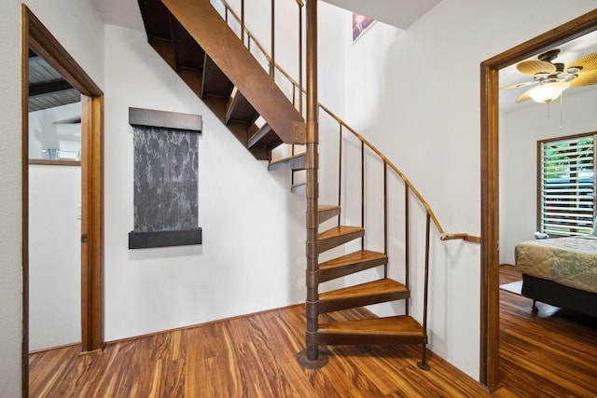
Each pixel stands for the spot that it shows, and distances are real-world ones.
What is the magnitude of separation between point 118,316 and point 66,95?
215 cm

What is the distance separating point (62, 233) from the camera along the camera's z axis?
2107 millimetres

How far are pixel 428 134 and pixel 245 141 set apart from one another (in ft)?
5.48

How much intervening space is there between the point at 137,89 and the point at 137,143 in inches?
18.6

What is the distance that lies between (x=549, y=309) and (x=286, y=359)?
298 centimetres

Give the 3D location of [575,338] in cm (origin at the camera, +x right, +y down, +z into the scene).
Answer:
(241, 122, 218)

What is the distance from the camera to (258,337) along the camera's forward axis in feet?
7.34

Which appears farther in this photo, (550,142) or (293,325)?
(550,142)

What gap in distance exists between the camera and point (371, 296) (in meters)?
2.01

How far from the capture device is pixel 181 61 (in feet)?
7.14

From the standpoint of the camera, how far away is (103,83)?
6.91ft

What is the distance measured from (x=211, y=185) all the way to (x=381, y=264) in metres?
1.79

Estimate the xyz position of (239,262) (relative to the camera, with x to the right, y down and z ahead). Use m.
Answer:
(-0.62, 0.66, 2.60)

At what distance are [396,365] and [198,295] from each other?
1.83 m

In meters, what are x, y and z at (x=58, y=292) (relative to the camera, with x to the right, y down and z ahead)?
(-2.05, 0.80, 2.13)

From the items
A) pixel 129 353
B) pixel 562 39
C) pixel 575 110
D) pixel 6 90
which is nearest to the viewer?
pixel 6 90

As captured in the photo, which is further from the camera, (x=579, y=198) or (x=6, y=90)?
(x=579, y=198)

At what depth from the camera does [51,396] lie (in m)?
1.59

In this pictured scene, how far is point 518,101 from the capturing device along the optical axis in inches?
121

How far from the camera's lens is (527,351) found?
2.01 metres

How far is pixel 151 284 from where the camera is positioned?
2.29m

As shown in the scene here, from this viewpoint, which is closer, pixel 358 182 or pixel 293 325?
pixel 293 325

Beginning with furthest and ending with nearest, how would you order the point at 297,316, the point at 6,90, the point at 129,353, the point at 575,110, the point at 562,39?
1. the point at 575,110
2. the point at 297,316
3. the point at 129,353
4. the point at 562,39
5. the point at 6,90
